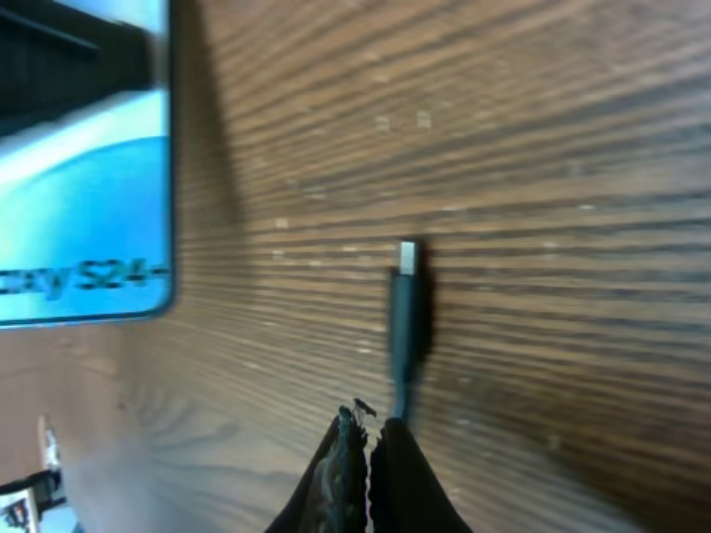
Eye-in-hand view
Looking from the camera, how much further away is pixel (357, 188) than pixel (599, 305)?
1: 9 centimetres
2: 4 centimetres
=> 2
